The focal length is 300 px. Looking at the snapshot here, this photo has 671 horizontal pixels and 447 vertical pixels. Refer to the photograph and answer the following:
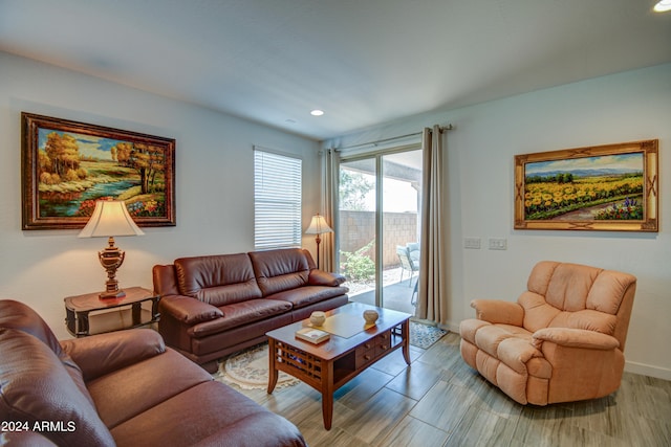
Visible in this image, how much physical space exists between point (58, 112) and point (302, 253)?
10.00 feet

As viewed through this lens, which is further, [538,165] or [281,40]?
[538,165]

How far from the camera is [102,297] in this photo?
2.58 meters

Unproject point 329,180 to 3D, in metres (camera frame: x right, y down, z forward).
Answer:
(-0.10, -0.71, 4.99)

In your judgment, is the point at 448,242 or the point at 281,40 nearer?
the point at 281,40

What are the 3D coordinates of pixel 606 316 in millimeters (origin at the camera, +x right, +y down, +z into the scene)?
(2019, 695, 2242)

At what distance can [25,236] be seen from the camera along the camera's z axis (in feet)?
8.34

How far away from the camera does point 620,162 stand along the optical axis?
9.15ft

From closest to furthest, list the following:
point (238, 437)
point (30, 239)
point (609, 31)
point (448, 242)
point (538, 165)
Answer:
1. point (238, 437)
2. point (609, 31)
3. point (30, 239)
4. point (538, 165)
5. point (448, 242)

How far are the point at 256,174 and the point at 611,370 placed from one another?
418cm

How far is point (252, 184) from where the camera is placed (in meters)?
4.23

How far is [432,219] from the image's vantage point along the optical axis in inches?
150

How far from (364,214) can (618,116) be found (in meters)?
3.04

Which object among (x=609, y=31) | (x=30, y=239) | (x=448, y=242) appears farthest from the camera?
(x=448, y=242)

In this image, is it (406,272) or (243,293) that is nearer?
(243,293)

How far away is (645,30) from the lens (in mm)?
2158

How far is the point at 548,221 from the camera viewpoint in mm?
3131

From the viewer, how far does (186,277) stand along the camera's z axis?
3.21 metres

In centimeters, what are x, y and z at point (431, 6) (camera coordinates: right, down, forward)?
(61, -139, 192)

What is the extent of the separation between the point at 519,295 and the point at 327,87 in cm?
306

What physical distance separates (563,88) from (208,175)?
4.03 m

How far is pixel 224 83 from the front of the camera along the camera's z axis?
9.87 feet

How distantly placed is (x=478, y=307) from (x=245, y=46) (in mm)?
3014
